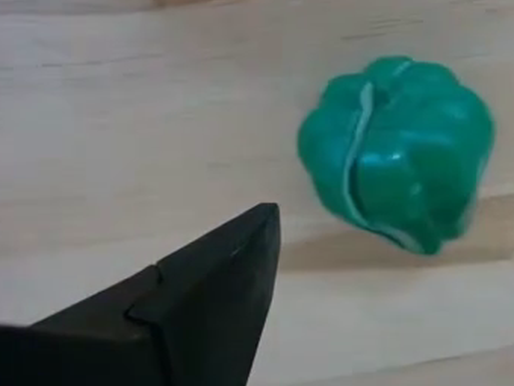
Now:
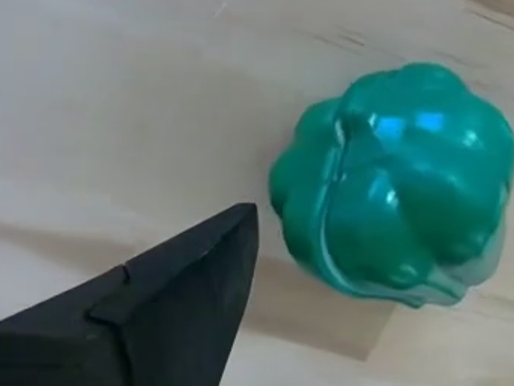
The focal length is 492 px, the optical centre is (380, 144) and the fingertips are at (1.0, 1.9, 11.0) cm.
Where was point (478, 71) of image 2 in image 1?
[488, 1]
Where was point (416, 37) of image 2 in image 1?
out of view
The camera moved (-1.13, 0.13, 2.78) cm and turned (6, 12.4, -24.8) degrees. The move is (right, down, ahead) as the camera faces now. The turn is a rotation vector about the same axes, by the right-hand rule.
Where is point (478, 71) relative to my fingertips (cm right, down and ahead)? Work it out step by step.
In image 1: (488, 1)
Lens distortion: small
With the camera's turn undone = (488, 1) rotated by (-6, -12.4, 24.8) degrees = (418, 91)
Parallax in x = 418 - 478 = -60 px
Pixels from centre = 418 - 380 = 38 px
Depth = (focal length * move right - pixels from centre * move ahead) / parallax = (492 * (-1.13) - 38 * 2.78) / (-60) = (-555.96 - 105.64) / (-60) = -661.6 / (-60) = 11.0 cm
Right of the camera = (x - centre x) * depth / focal length = (478 - 380) * 11.0 / 492 = 2.2 cm
Down from the camera = (y - centre y) * depth / focal length = (71 - 144) * 11.0 / 492 = -1.6 cm
From the fingertips = (right, down, depth) - fingertips = (2.2, -1.6, 11.0) - (1.0, 1.9, 11.0) = (1.2, -3.5, 0.0) cm
Between the fingers? no
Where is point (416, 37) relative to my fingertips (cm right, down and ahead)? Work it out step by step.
In image 1: out of view, so can't triangulate
Depth by eye: about 11.0 cm
Right of the camera = (x - centre x) * depth / focal length = (416 - 380) * 11.0 / 492 = 0.8 cm
Down from the camera = (y - centre y) * depth / focal length = (37 - 144) * 11.0 / 492 = -2.4 cm
From the fingertips = (right, down, depth) - fingertips = (0.8, -2.4, 11.0) - (1.0, 1.9, 11.0) = (-0.2, -4.3, 0.0) cm
Between the fingers? no
